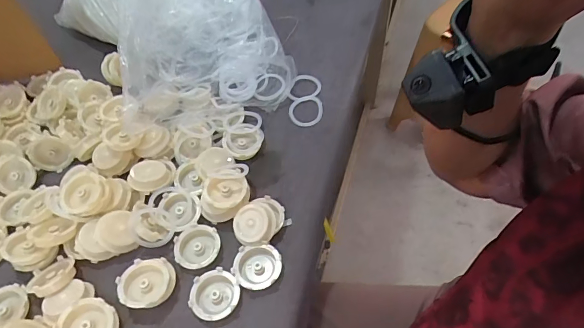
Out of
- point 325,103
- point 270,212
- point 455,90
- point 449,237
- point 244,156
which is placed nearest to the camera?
point 455,90

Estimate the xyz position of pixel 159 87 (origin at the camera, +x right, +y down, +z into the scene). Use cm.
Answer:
(-21.5, -12.4, 62.3)

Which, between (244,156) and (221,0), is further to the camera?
(221,0)

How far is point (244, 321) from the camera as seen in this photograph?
0.450 m

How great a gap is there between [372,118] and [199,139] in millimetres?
1110

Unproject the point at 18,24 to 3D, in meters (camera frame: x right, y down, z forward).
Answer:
(-0.461, -0.236, 0.649)

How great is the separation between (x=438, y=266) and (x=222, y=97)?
897 millimetres

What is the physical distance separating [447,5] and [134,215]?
3.439 ft

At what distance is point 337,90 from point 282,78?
0.323ft

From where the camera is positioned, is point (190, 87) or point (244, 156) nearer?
point (244, 156)

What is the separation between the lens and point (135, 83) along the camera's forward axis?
60.2cm

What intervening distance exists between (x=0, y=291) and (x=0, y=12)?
0.449 m

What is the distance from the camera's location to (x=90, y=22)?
715mm

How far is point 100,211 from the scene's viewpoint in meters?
0.521

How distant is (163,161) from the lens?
1.908 feet

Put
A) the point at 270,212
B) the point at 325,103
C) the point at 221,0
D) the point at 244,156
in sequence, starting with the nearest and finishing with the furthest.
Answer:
the point at 270,212
the point at 244,156
the point at 325,103
the point at 221,0

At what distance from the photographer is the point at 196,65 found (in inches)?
28.27

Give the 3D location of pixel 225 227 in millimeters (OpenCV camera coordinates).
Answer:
(-90, 87, 521)

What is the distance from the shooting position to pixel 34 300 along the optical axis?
18.52 inches

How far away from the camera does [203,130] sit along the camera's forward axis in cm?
58.0

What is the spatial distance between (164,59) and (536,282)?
0.659m

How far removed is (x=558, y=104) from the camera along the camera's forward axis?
313mm
